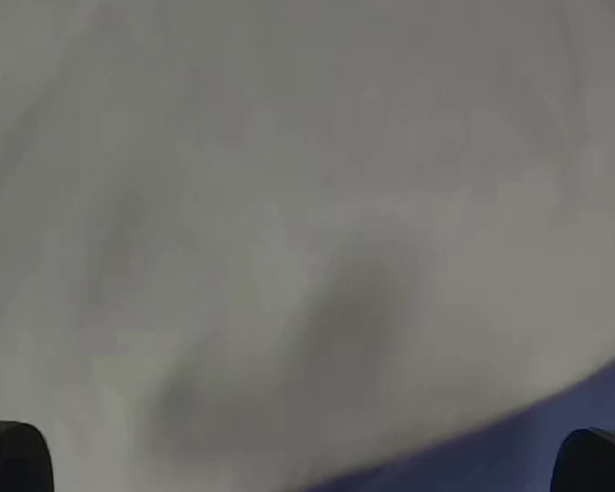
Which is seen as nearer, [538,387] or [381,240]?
[538,387]

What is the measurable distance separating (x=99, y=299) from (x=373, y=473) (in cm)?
14.9

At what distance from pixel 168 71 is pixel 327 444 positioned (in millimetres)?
266

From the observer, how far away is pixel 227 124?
27.6 centimetres

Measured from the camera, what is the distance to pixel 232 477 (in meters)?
0.17

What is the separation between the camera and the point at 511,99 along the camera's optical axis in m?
0.32

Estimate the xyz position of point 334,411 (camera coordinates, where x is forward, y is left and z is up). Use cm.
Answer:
(19.0, -1.2, -7.2)

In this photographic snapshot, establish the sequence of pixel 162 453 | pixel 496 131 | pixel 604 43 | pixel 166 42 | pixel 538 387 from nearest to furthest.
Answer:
pixel 162 453 → pixel 538 387 → pixel 496 131 → pixel 166 42 → pixel 604 43

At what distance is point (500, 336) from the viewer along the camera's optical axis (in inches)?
8.39

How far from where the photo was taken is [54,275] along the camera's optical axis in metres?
0.21

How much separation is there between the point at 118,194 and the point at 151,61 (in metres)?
0.13

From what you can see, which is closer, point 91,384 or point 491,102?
point 91,384

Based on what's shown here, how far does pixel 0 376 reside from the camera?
180 mm

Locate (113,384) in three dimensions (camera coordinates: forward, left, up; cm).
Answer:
(18.7, 8.6, -6.3)

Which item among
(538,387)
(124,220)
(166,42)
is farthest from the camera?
(166,42)

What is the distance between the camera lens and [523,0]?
441 mm

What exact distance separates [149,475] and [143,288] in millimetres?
89

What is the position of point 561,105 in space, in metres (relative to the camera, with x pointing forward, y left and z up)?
(0.321, -0.208, 0.111)

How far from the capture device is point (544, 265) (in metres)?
0.24

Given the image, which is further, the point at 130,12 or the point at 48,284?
the point at 130,12

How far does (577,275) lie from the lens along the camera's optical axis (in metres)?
0.23

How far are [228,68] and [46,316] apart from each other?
209mm

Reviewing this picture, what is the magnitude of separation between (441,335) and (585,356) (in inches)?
3.30
